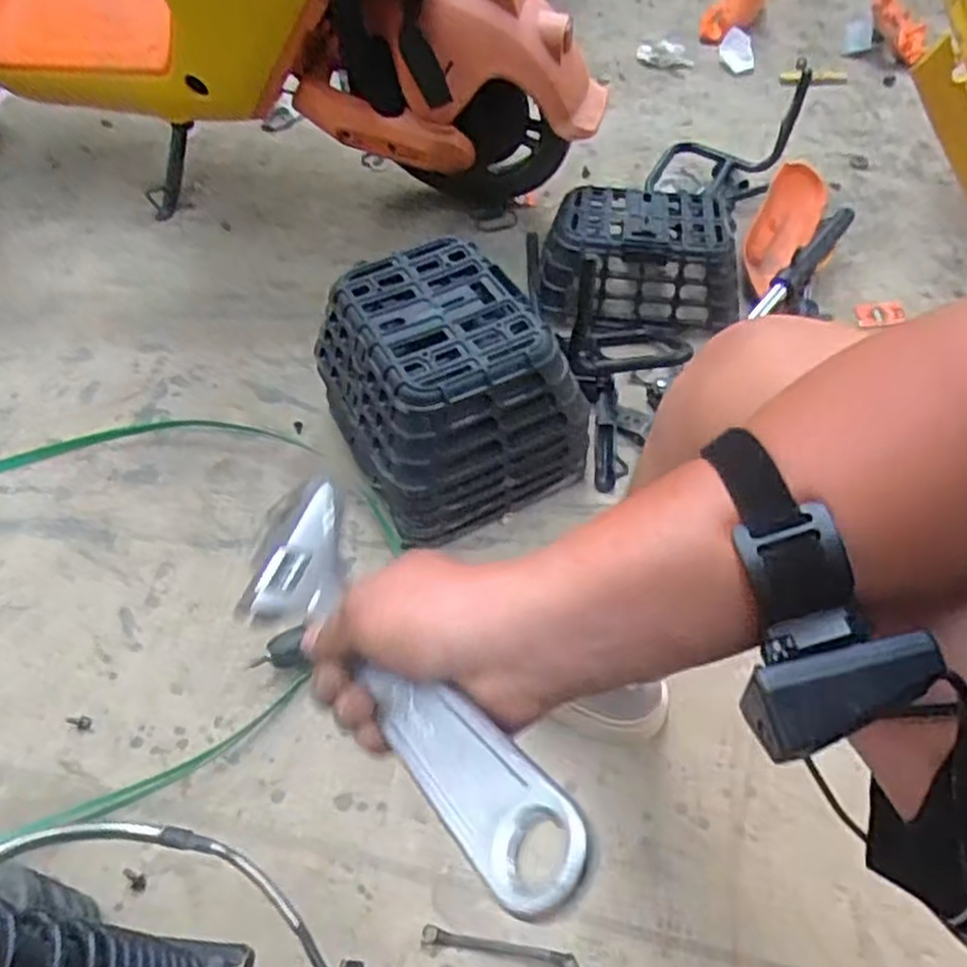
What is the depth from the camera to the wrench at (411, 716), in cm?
37.7
